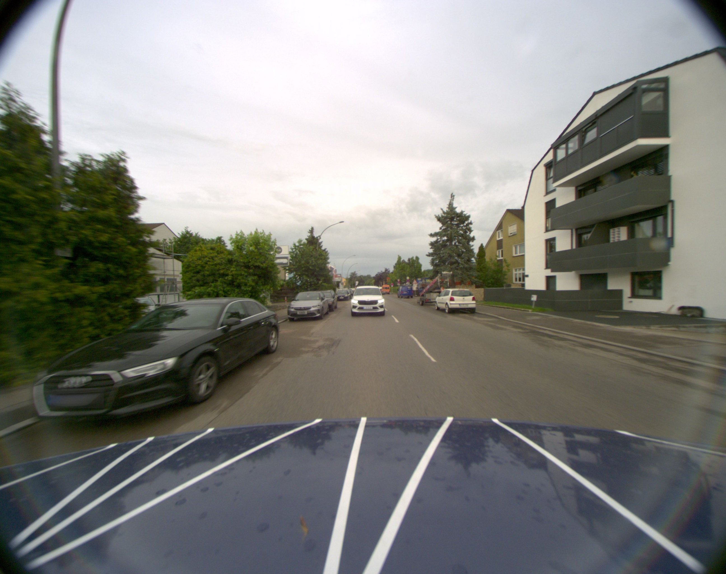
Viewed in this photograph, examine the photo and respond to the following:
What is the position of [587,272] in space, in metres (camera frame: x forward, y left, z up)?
(15.93, -13.96, 1.06)

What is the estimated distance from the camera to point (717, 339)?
326 inches

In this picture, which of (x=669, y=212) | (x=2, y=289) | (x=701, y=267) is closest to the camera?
(x=2, y=289)

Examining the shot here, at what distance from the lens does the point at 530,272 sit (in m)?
21.4

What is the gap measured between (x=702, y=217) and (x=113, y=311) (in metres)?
20.4

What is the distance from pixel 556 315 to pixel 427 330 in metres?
7.97

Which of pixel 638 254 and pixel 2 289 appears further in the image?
pixel 638 254

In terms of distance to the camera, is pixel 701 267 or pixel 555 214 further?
pixel 555 214

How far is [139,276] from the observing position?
20.1ft

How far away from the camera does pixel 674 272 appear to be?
11.5 meters

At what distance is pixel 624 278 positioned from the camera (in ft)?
44.9

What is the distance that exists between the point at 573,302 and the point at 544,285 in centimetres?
674

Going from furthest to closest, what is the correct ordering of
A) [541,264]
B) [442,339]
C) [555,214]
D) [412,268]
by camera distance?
1. [412,268]
2. [541,264]
3. [555,214]
4. [442,339]

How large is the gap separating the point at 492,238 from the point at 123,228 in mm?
39017

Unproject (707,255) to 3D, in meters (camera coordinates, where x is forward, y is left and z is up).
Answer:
(10.39, -13.96, 1.40)

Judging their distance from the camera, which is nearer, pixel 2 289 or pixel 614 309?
pixel 2 289

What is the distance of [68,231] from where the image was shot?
16.3 ft

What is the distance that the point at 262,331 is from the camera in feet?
18.4

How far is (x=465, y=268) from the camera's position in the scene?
93.6 feet

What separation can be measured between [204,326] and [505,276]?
109ft

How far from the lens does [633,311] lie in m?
13.2

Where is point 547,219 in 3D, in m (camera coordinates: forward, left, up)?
(19.36, -13.93, 5.32)

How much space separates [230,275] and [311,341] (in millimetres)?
7388
